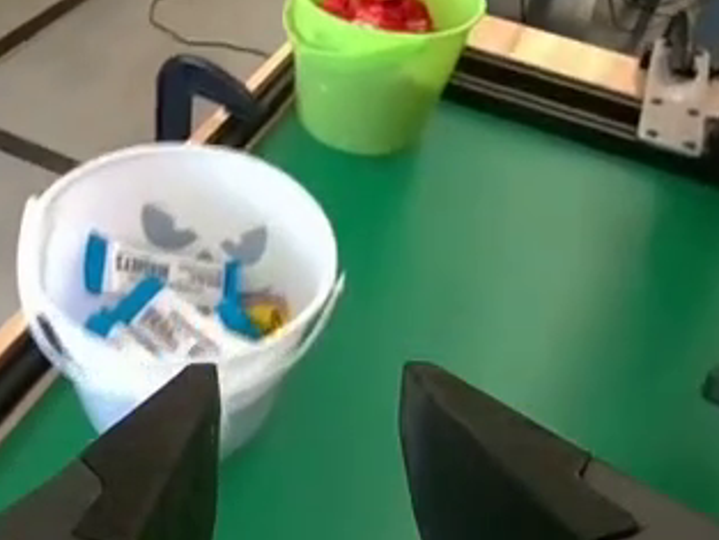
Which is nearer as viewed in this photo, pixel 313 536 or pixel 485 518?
pixel 485 518

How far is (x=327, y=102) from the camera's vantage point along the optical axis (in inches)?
22.59

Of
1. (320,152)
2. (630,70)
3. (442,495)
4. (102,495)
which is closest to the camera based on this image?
(102,495)

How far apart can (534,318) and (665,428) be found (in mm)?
100

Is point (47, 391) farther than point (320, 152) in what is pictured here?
No

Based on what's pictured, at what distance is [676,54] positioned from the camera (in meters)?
0.746

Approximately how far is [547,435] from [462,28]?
48.8cm

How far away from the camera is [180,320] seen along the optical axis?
37.9 centimetres

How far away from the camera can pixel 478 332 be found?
1.625 ft

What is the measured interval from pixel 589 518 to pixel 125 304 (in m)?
0.345

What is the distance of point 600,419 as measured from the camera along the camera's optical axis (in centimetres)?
46.3

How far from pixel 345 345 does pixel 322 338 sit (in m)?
0.015

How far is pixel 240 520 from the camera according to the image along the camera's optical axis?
1.238 ft

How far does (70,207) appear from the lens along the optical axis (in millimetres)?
368

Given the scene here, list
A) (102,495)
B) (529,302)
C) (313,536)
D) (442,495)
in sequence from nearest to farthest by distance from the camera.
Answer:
(102,495) → (442,495) → (313,536) → (529,302)

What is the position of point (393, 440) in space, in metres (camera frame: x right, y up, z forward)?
(0.018, -0.096, 0.428)

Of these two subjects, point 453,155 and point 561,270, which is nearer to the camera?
point 561,270

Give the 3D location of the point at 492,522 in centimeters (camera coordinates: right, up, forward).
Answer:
(1.3, -2.6, 7.9)

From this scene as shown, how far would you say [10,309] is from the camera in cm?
147.1

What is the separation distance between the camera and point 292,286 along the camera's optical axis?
1.298 ft

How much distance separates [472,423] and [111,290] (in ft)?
1.097

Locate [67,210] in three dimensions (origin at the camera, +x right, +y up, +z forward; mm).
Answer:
(-151, 31, 367)

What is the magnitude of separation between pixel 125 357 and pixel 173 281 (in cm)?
10.6
